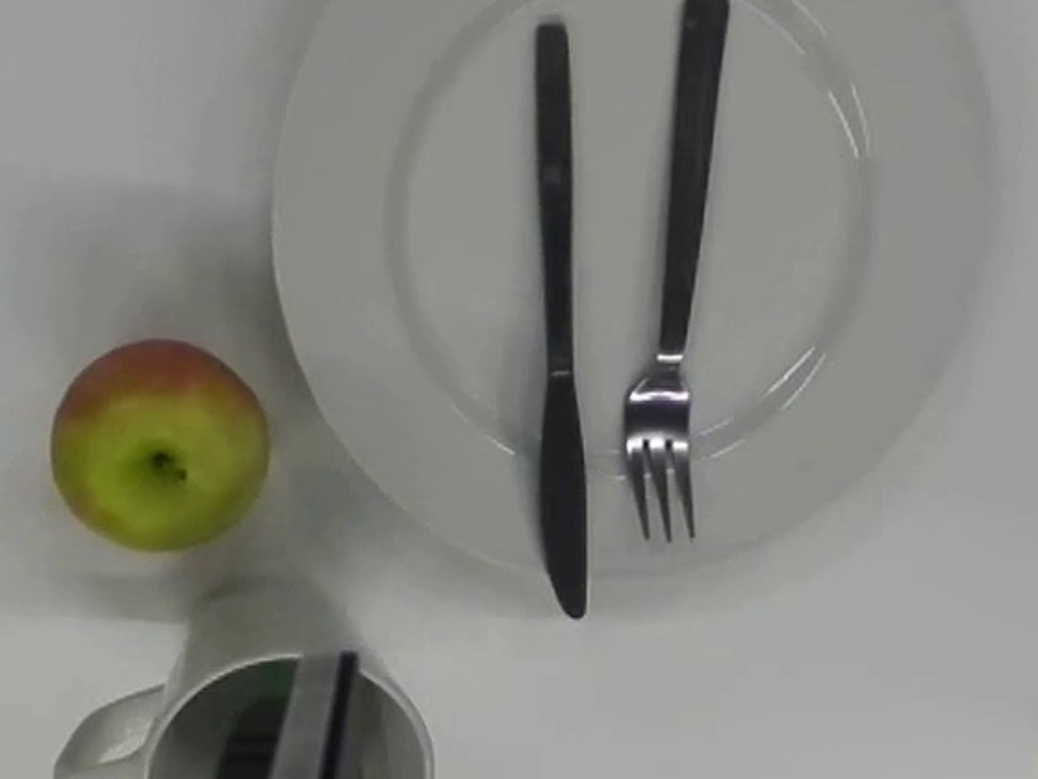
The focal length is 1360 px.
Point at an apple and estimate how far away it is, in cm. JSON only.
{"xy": [162, 446], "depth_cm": 39.8}
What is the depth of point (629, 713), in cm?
53.3
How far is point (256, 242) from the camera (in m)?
0.445
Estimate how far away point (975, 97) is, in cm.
47.3
